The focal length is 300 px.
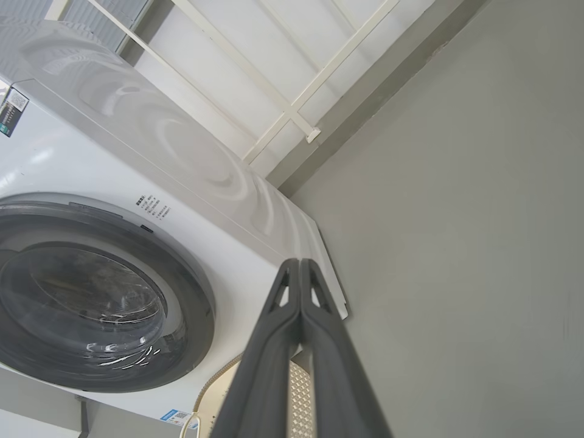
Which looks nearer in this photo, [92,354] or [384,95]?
[92,354]

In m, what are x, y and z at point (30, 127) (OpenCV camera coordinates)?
(-0.333, -0.117, 0.364)

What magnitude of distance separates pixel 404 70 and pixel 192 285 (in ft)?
2.977

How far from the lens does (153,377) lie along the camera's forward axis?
0.576 metres

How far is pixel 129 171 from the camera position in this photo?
406 millimetres

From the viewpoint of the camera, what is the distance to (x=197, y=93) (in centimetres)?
103.4

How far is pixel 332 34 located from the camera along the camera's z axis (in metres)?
1.003

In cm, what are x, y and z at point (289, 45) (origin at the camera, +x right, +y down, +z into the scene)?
(-0.7, -59.4, 101.1)

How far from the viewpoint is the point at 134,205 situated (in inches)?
16.81

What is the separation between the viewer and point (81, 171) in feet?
1.297

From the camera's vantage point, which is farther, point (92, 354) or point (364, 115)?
point (364, 115)

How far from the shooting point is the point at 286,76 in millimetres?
1054

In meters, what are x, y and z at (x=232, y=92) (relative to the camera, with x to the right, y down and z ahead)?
(-0.210, -0.448, 1.048)

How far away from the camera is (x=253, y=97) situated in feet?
3.475

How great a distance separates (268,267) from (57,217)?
312 mm

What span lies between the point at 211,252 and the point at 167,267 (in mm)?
69

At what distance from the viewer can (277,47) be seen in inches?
39.82

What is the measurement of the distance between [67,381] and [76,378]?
0.060 feet

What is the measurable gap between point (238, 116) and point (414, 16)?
70.3cm

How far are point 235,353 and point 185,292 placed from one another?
22.4 centimetres
